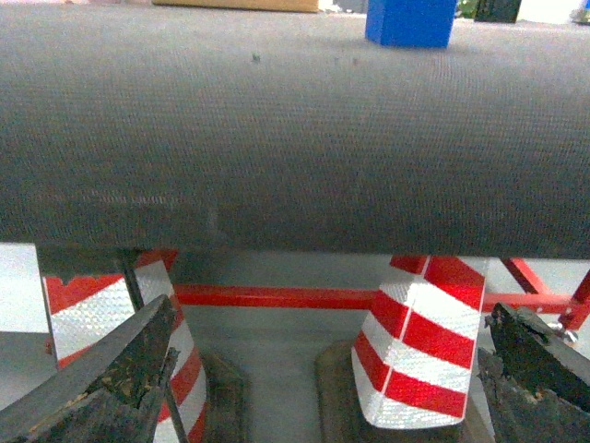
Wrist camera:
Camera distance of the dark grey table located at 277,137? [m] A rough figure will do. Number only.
0.14
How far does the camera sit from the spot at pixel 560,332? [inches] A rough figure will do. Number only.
42
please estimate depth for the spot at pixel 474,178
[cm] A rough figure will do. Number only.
14
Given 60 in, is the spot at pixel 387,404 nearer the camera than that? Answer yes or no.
yes
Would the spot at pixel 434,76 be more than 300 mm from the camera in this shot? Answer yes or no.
no
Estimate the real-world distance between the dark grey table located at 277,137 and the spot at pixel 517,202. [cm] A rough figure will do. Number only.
10
